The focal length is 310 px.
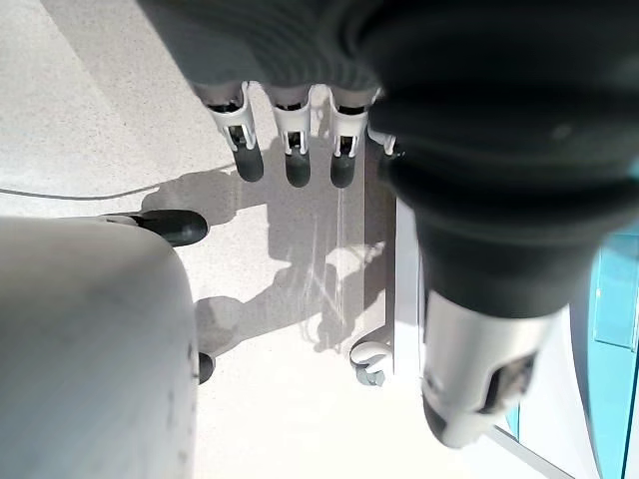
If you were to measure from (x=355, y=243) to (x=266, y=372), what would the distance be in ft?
1.24

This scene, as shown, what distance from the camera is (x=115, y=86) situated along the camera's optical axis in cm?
56.8

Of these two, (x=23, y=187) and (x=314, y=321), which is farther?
(x=314, y=321)

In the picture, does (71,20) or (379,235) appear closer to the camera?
(71,20)

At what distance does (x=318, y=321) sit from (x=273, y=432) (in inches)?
11.09

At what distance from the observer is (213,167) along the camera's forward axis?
0.64 metres

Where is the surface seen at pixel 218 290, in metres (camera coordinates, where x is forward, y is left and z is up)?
(0.661, 0.208, -0.061)

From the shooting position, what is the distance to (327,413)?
0.79 meters

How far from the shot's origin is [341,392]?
79.8cm

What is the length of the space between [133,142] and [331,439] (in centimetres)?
81.8

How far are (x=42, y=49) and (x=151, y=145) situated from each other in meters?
0.21

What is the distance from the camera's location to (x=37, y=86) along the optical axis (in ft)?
1.71

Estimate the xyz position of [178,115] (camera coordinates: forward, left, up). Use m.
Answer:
(0.611, 0.269, 0.290)

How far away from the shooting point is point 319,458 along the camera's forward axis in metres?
0.79

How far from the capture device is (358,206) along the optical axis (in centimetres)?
75.6

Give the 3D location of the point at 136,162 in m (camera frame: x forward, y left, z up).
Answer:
(0.589, 0.339, 0.191)

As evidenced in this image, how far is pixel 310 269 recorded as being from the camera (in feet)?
2.41

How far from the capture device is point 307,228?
2.372 feet

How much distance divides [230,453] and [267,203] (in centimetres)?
57.4

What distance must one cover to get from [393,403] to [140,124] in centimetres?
89.7
